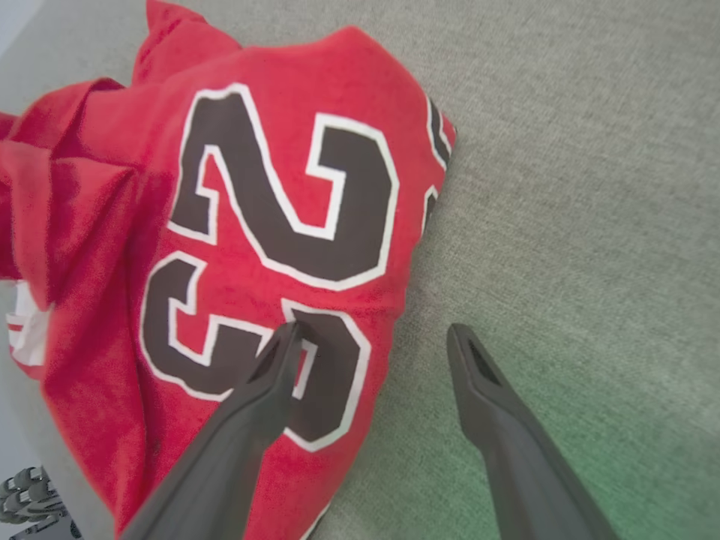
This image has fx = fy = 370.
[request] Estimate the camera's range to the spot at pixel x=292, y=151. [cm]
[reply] 9.2cm from the camera.
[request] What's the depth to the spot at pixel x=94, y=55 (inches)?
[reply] I'd say 10.6in.
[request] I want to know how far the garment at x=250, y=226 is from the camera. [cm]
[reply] Its depth is about 9.9cm.
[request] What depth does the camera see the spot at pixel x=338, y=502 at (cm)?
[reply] The depth is 12.0cm.
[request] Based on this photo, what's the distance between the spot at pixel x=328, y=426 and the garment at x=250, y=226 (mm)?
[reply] The distance is about 58mm.
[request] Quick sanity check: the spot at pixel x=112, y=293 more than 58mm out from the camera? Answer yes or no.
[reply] yes
